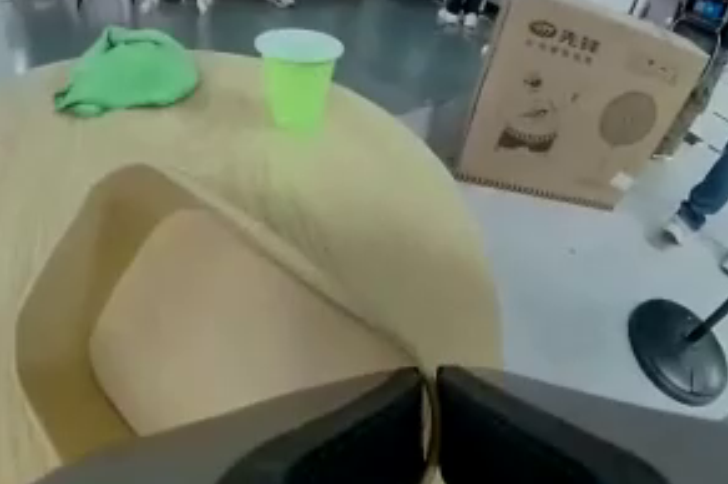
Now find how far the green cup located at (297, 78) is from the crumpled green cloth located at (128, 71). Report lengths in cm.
19.7 cm
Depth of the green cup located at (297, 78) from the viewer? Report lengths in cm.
30.6 cm
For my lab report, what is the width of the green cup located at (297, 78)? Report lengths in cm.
6.1 cm
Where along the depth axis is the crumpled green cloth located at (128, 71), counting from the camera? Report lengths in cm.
32.2 cm
